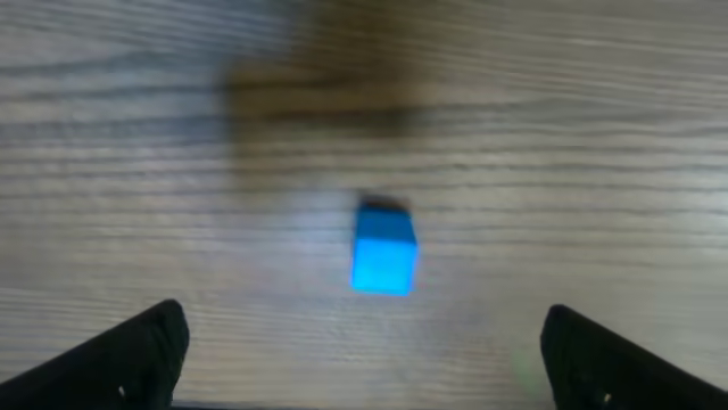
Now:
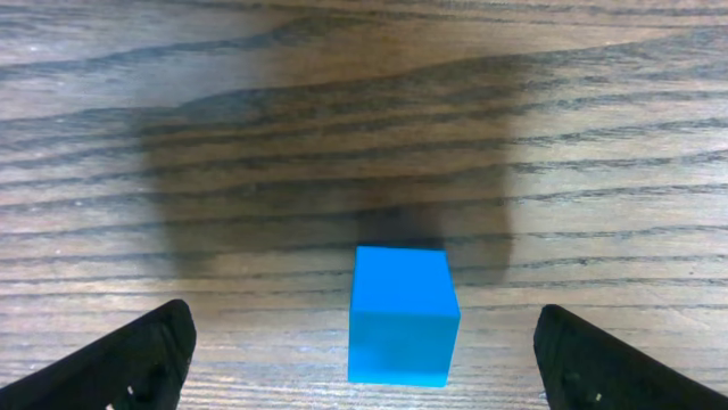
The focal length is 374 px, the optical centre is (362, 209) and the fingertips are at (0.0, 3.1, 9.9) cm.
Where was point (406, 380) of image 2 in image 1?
[386, 288]
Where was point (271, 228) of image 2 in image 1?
[304, 196]
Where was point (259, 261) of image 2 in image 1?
[295, 218]
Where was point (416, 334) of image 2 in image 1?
[394, 257]
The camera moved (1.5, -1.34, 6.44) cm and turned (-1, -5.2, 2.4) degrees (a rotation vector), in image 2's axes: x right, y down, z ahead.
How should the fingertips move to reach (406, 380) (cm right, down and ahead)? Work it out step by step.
Same point in image 1: (386, 288)
Lens distortion: small
Without the rotation = (386, 288) rotated by (1, 5.2, -2.4) degrees = (423, 280)
Parallax in y = 280 - 380 = -100 px
Pixels from centre = 280 - 209 = 71 px
Depth = (focal length · move down - pixels from centre · move ahead) / parallax = (374 · (-1.34) - 71 · 6.44) / (-100) = (-501.16 - 457.24) / (-100) = -958.4 / (-100) = 9.6 cm
Right of the camera = (x - centre x) · depth / focal length = (406 - 362) · 9.6 / 374 = 1.1 cm
Down from the camera = (y - centre y) · depth / focal length = (380 - 209) · 9.6 / 374 = 4.4 cm
Offset = (right, down, depth) - fingertips = (1.1, 4.4, 9.6) - (0.0, 3.1, 9.9) = (1.1, 1.3, -0.3) cm
Is that point where the fingertips would close? maybe
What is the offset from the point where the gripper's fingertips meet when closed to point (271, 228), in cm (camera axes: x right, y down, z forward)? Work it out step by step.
Same point in image 1: (304, 196)
Lens distortion: small
Without the rotation = (304, 196) rotated by (1, 5.2, -2.4) degrees = (338, 191)
Parallax in x = 338 - 271 = 67 px
Pixels from centre = 338 - 362 = -24 px
Depth = (focal length · move right - pixels from centre · move ahead) / parallax = (374 · 1.5 - (-24) · 6.44) / 67 = (561 - (-154.56)) / 67 = 715.56 / 67 = 10.7 cm
Right of the camera = (x - centre x) · depth / focal length = (271 - 362) · 10.7 / 374 = -2.6 cm
Down from the camera = (y - centre y) · depth / focal length = (228 - 209) · 10.7 / 374 = 0.5 cm
Offset = (right, down, depth) - fingertips = (-2.6, 0.5, 10.7) - (0.0, 3.1, 9.9) = (-2.6, -2.6, 0.8) cm
Is that point where the fingertips would close? no
